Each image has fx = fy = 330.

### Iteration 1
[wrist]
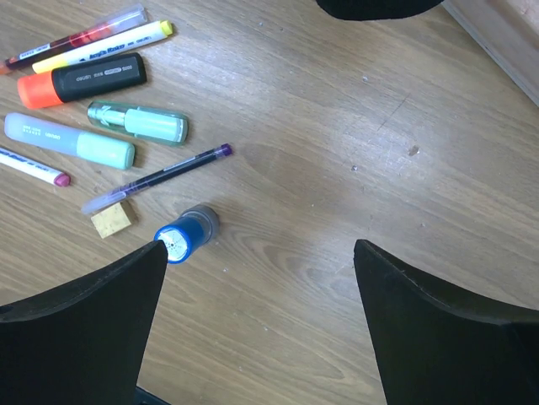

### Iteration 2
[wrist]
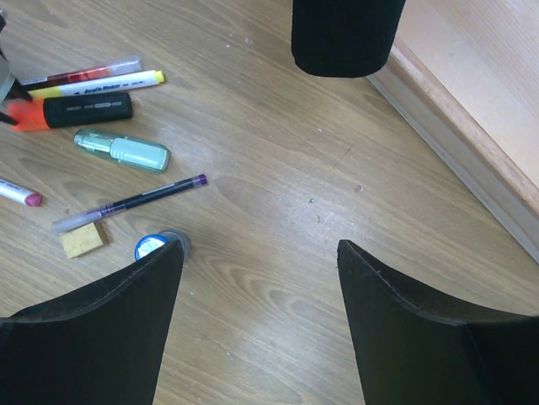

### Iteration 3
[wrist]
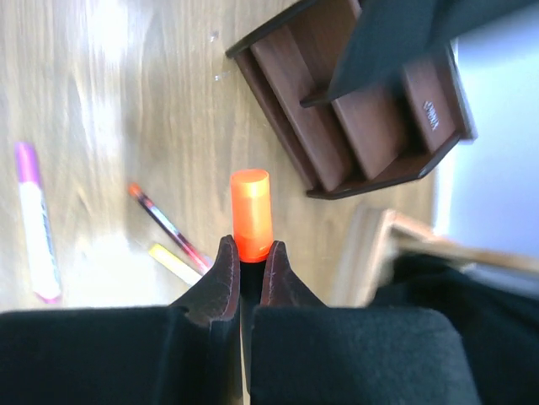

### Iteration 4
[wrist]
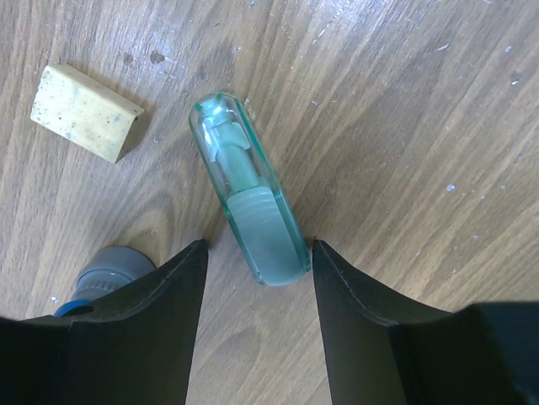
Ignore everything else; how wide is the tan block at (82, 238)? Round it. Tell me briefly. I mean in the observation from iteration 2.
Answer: 2 cm or so.
